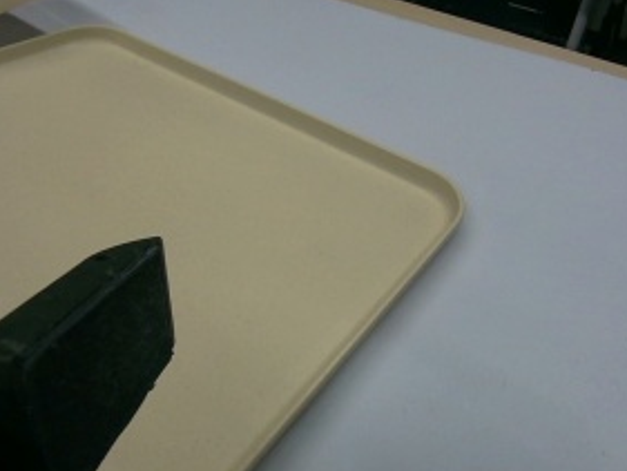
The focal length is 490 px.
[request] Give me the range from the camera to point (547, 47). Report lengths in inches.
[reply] 18.8 inches
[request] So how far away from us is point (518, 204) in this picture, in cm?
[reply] 28.6 centimeters
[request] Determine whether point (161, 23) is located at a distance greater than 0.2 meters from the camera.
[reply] yes
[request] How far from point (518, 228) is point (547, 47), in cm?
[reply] 31.0 centimeters
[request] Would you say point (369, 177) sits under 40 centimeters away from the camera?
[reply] yes
